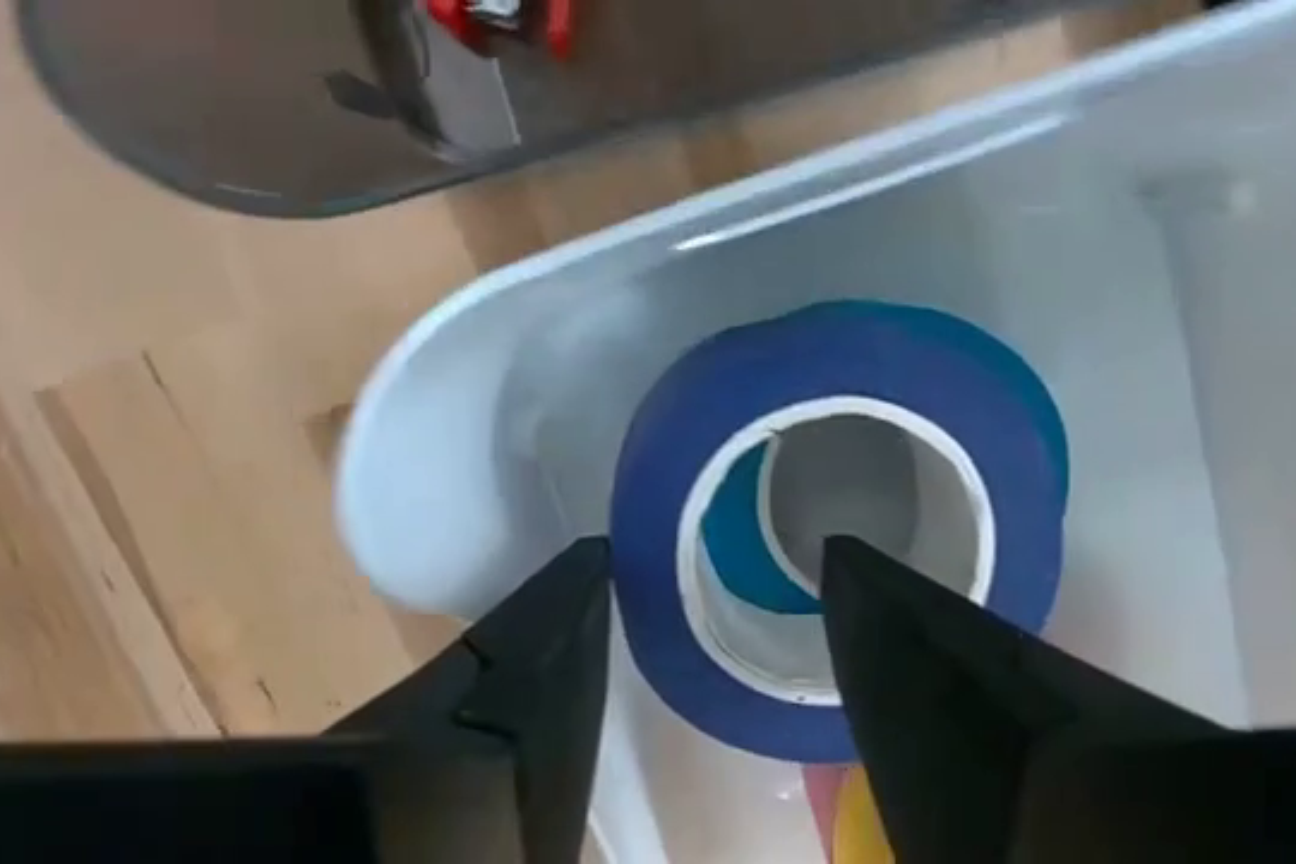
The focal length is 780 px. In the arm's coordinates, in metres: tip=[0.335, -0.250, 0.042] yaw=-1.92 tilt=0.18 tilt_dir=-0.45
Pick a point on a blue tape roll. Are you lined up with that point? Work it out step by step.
Blue tape roll: pixel (663, 514)
Where the gripper would land: (722, 555)
Offset right in the picture ≈ -0.010 m
Offset up in the picture ≈ 0.009 m
Picture right, in the arm's axes = (cos(yaw), sin(yaw)) = (cos(-1.92), sin(-1.92)) = (-0.342, -0.940)
Picture up, in the arm's axes = (-sin(yaw), cos(yaw)) = (0.940, -0.342)
Move = offset right × picture right + offset up × picture up = -0.010 × (-0.342, -0.940) + 0.009 × (0.940, -0.342) = (0.012, 0.006) m
Target = tip + move = (0.335, -0.250) + (0.012, 0.006) = (0.347, -0.244) m
Length of the move = √(0.012² + 0.006²) = 0.013 m
Lined up (within 0.02 m)? 0.013 < 0.02, so yes
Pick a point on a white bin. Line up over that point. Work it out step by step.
White bin: pixel (418, 457)
Where the gripper would land: (722, 555)
Offset right in the picture ≈ -0.035 m
Offset up in the picture ≈ 0.020 m
Picture right, in the arm's axes = (cos(yaw), sin(yaw)) = (cos(-1.92), sin(-1.92)) = (-0.342, -0.940)
Picture up, in the arm's axes = (-sin(yaw), cos(yaw)) = (0.940, -0.342)
Move = offset right × picture right + offset up × picture up = -0.035 × (-0.342, -0.940) + 0.020 × (0.940, -0.342) = (0.031, 0.026) m
Target = tip + move = (0.335, -0.250) + (0.031, 0.026) = (0.366, -0.224) m
Length of the move = √(0.031² + 0.026²) = 0.040 m
Already lined up (within 0.02 m)? 0.040 ≥ 0.02, so no
